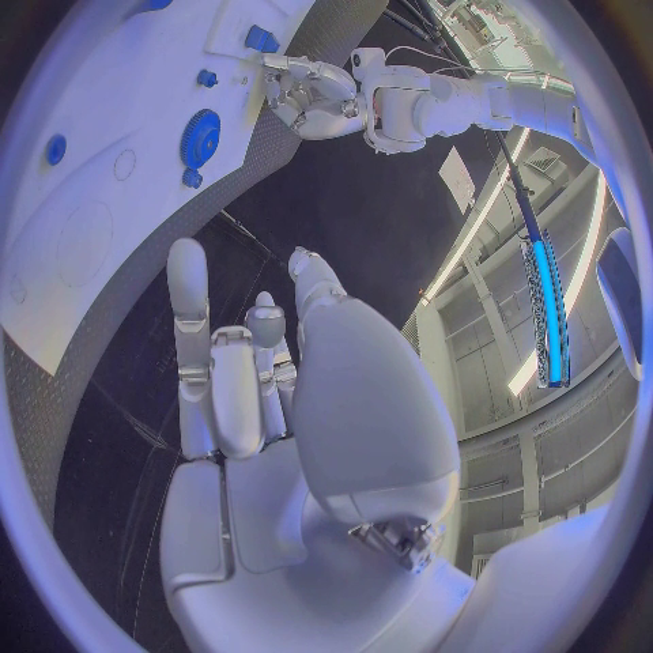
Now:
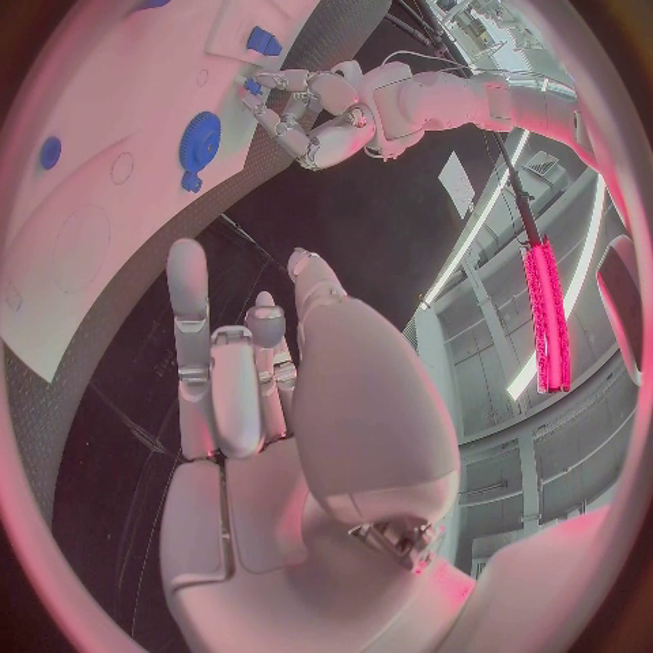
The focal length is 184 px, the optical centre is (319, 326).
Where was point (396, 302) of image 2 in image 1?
[397, 298]
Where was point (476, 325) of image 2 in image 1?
[477, 321]
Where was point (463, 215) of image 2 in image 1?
[463, 211]
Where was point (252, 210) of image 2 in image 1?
[252, 206]
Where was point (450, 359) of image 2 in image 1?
[452, 355]
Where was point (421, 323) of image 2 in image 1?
[422, 319]
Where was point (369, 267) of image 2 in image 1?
[369, 262]
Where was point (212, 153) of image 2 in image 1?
[212, 149]
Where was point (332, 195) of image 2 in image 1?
[332, 190]
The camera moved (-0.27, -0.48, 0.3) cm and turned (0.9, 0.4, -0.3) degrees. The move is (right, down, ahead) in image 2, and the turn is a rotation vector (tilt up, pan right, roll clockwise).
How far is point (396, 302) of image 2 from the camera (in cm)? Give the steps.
In image 1: (397, 298)
Lens distortion: small
Corrected for the turn = (397, 298) rotated by (-0.9, -0.4, 0.3) degrees = (395, 301)
Parallax in x = 395 - 396 = -1 px, too small to triangulate
Estimated depth ~ 109.7 cm
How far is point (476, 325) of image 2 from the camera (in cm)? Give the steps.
In image 1: (477, 321)
Lens distortion: too large to triangulate
Estimated depth ~ 229.3 cm
